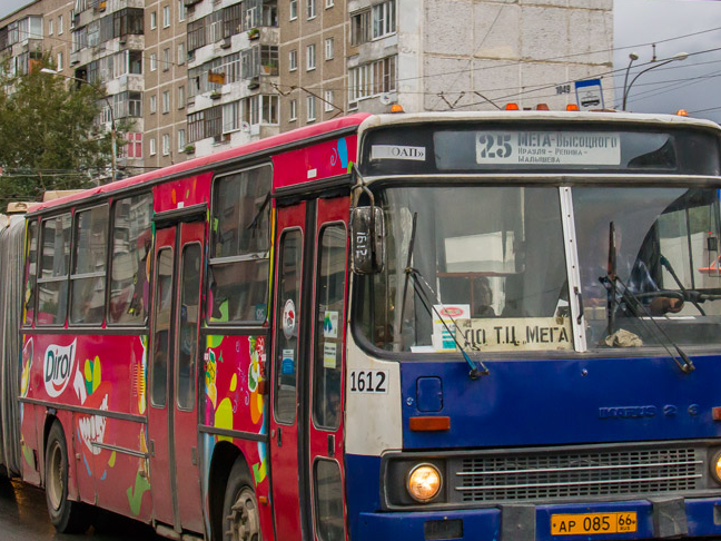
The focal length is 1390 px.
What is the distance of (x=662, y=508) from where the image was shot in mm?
6674

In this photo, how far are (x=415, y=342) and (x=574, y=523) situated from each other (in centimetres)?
112

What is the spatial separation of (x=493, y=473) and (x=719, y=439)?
1203mm

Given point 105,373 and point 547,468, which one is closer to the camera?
point 547,468

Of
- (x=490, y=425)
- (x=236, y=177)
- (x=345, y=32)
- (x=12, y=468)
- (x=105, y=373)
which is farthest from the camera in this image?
(x=345, y=32)

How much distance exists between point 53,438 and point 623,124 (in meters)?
7.02

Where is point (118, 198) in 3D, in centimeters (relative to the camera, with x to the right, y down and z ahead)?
(-189, -56, 1089)

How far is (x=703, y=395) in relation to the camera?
6.88 m

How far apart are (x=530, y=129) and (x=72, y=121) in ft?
196

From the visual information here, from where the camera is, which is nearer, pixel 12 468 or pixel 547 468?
pixel 547 468

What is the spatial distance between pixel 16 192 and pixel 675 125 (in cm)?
5973

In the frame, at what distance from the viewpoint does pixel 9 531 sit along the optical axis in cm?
1230

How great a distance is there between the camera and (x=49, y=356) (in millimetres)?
12571

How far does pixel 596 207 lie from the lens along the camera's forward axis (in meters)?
6.96

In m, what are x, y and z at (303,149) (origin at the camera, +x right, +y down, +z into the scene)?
(-0.31, -0.66, 7.64)

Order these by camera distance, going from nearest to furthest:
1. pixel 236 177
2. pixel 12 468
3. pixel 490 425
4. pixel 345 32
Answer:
pixel 490 425, pixel 236 177, pixel 12 468, pixel 345 32

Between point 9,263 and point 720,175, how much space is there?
8.93 metres

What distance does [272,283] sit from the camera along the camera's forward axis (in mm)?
7926

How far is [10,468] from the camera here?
46.7 feet

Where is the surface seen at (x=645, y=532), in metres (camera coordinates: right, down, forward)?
(1.35, 1.24, 6.63)

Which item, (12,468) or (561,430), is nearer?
(561,430)

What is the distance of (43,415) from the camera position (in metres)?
12.8

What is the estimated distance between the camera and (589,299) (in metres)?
6.82
